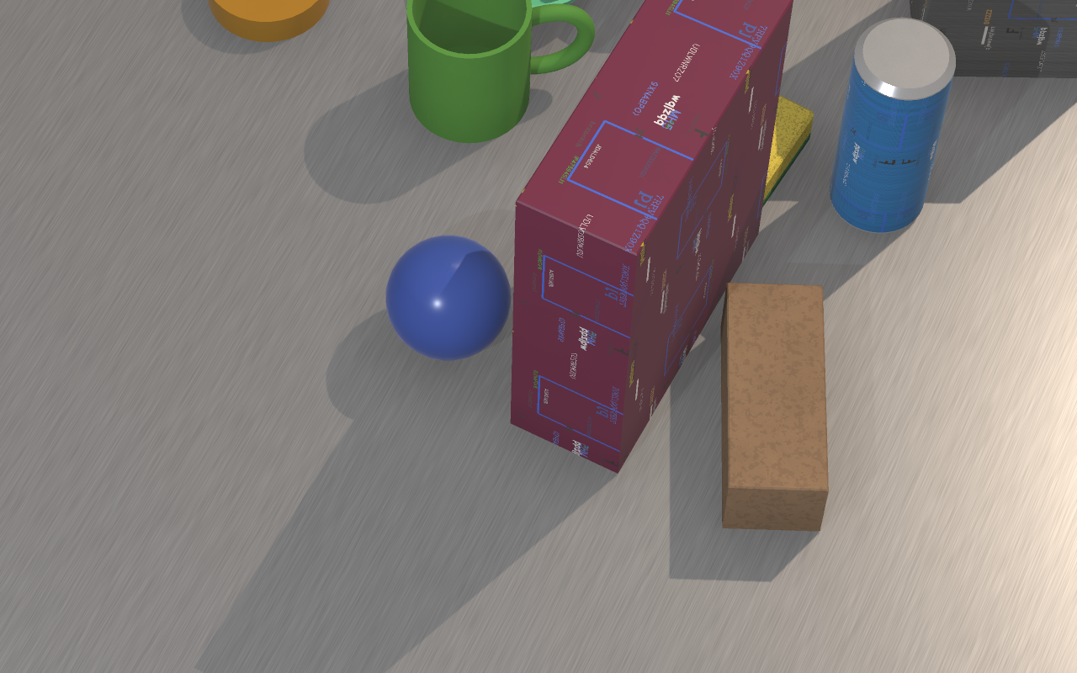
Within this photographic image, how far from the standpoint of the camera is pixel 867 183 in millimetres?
1612

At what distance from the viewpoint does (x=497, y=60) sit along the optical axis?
1620mm

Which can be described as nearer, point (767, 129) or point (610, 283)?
point (610, 283)

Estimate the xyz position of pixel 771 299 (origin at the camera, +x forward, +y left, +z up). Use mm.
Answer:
(1576, -123, 20)

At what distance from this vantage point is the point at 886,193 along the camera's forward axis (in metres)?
1.616

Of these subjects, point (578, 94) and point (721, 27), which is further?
point (578, 94)

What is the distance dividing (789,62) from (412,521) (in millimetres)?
365

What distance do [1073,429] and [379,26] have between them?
45.9cm

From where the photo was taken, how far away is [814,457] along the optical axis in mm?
1527

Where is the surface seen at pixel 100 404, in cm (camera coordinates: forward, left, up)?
(158.8, 23.3, -3.6)

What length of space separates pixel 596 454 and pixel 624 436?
0.027m

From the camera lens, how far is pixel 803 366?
155.5cm

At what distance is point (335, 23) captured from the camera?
67.80 inches

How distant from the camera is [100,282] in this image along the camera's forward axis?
64.08 inches

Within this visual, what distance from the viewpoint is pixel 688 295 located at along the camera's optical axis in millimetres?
1544

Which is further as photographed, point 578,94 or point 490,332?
point 578,94

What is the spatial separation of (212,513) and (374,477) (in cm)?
8.7
